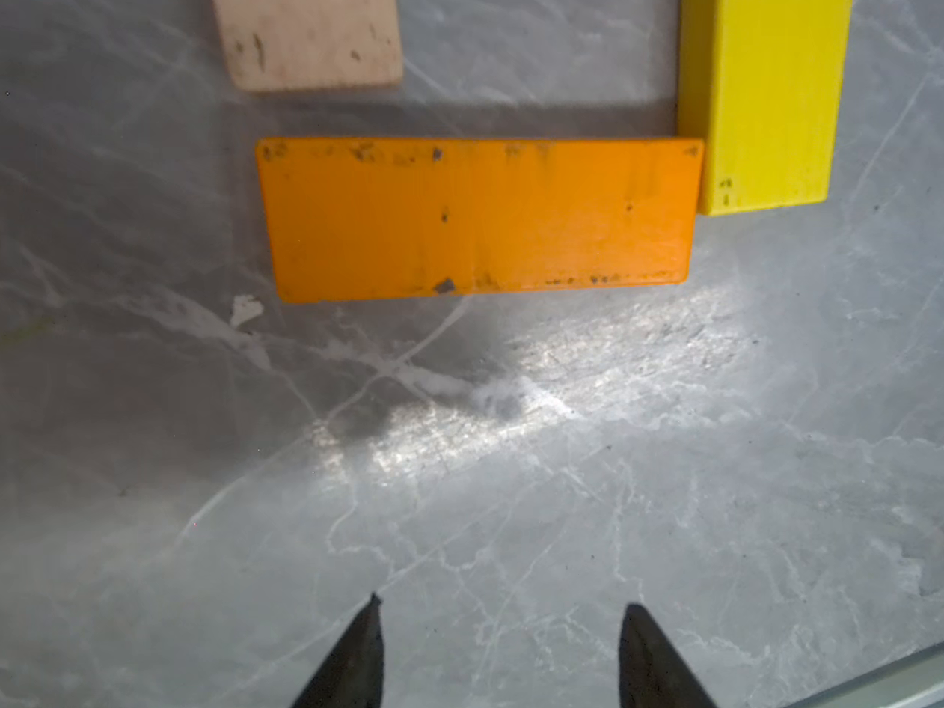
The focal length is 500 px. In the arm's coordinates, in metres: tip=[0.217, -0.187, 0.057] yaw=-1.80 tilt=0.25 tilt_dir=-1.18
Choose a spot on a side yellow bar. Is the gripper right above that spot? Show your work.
Side yellow bar: pixel (767, 56)
Going straight down, the gripper lands at: (473, 496)
Error right in the picture ≈ 0.059 m
Error up in the picture ≈ 0.098 m
Picture right, in the arm's axes = (cos(yaw), sin(yaw)) = (cos(-1.80), sin(-1.80)) = (-0.227, -0.974)
Picture up, in the arm's axes = (-sin(yaw), cos(yaw)) = (0.974, -0.227)
Move = error right × picture right + error up × picture up = 0.059 × (-0.227, -0.974) + 0.098 × (0.974, -0.227) = (0.082, -0.080) m
Goal = tip + move = (0.217, -0.187) + (0.082, -0.080) = (0.299, -0.267) m
Distance to move = √(0.082² + (-0.080)²) = 0.115 m
Lined up (within 0.02 m)? 0.115 ≥ 0.02, so no
